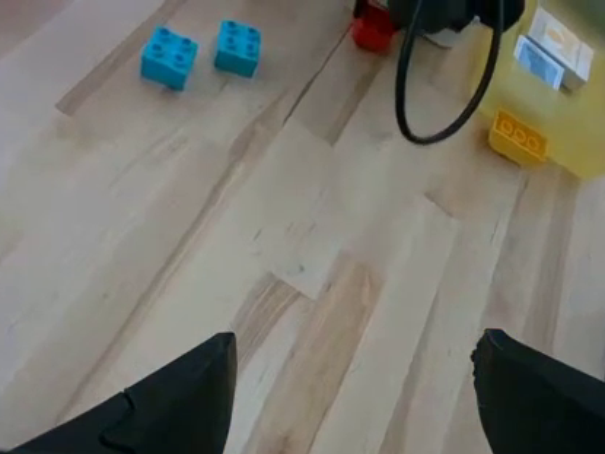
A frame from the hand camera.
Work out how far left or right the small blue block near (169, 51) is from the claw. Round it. Measured left/right from the fingertips, the small blue block near (169, 51) sits 4 inches left.
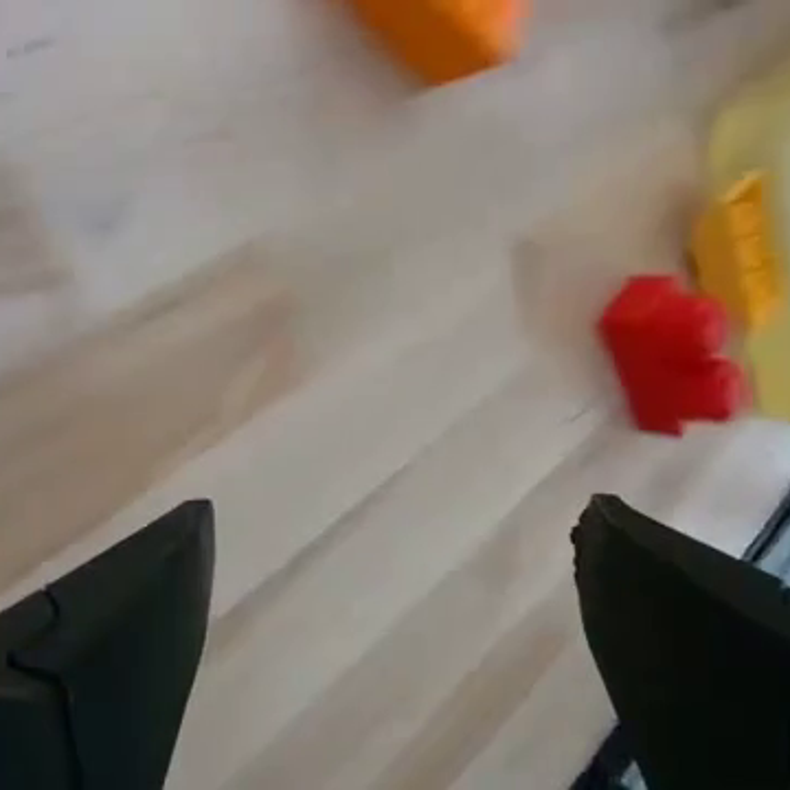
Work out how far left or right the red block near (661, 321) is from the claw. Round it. Measured left/right from the fingertips, the red block near (661, 321) sits 5 inches right.
